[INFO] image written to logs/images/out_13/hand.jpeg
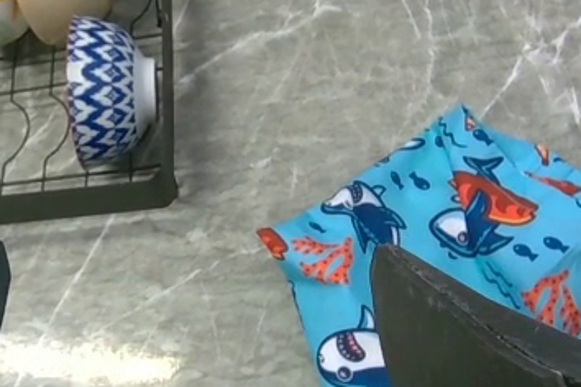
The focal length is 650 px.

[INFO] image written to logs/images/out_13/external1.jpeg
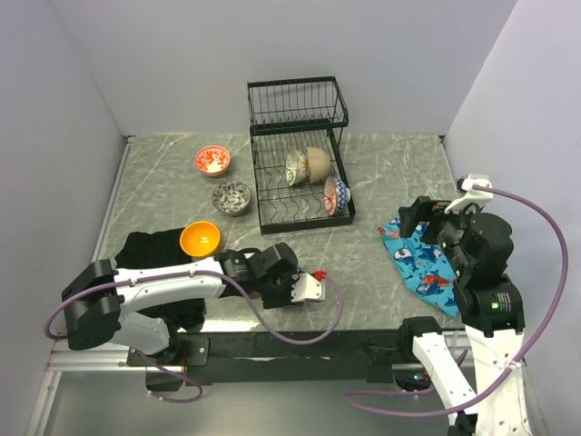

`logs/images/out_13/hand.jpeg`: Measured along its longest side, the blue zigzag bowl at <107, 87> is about 10.1 centimetres.
